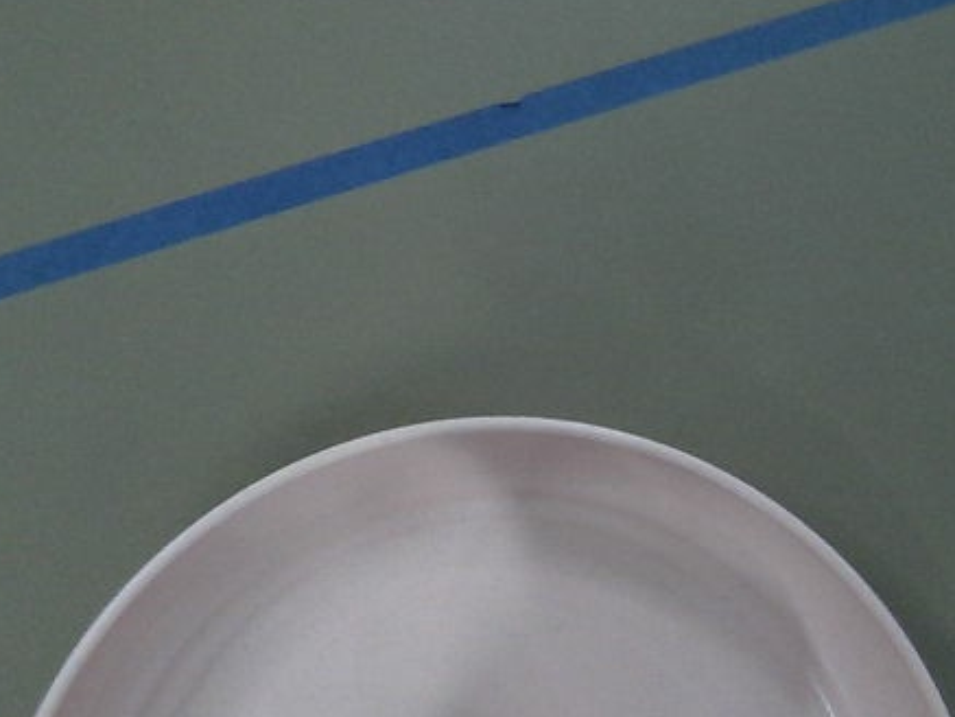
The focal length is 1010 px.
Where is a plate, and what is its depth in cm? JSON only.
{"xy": [425, 600], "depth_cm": 22.5}
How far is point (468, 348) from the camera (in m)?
0.240
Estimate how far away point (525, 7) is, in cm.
25.1
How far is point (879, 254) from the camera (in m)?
0.249
